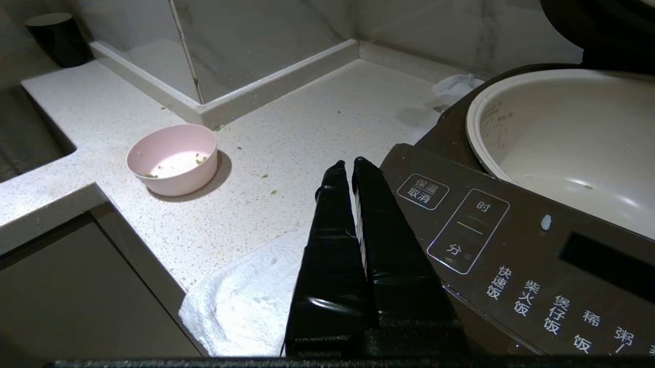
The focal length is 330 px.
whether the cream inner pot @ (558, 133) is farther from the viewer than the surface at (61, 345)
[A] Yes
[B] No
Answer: [B]
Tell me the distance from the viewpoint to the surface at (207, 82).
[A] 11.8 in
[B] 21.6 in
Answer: [B]
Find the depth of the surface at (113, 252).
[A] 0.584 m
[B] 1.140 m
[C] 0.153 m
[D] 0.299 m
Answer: [A]
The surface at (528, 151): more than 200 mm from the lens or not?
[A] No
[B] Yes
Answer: [B]
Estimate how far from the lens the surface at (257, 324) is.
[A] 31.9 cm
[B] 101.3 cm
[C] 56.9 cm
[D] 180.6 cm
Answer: [A]
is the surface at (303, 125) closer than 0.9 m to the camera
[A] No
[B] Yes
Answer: [B]
